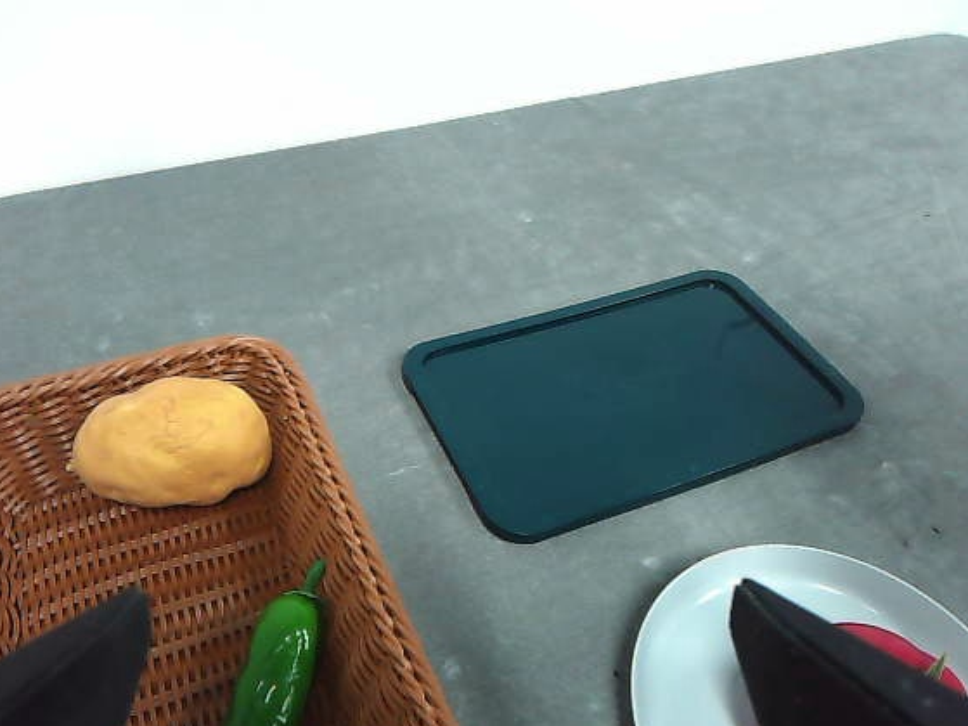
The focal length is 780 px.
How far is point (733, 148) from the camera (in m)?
0.763
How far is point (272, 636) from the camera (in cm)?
34.5
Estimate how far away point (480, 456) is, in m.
0.475
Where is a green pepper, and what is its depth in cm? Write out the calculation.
Location: (262, 699)
Edge pixels: (236, 689), (302, 711)
Size in the image = √((302 − 236)² + (711 − 689)²) = 70 px
True size ≈ 2.9 cm
Depth = focal length × true size ÷ size in the image = 780 × 2.9 ÷ 70 = 32.3 cm
